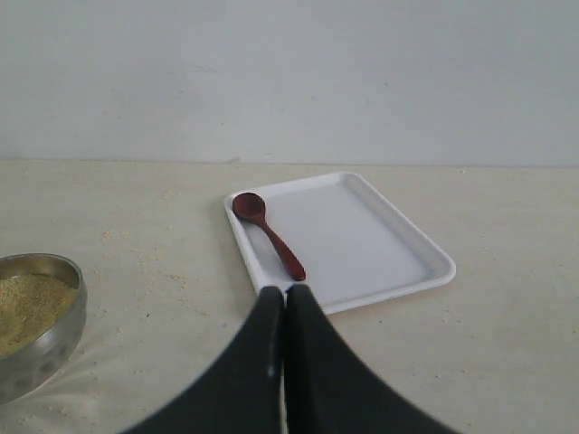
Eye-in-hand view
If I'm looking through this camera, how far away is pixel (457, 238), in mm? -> ~504 mm.
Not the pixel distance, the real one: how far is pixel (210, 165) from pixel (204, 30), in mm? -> ~205 mm.
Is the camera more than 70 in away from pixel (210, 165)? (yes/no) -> No.
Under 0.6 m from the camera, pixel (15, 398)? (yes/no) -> Yes.
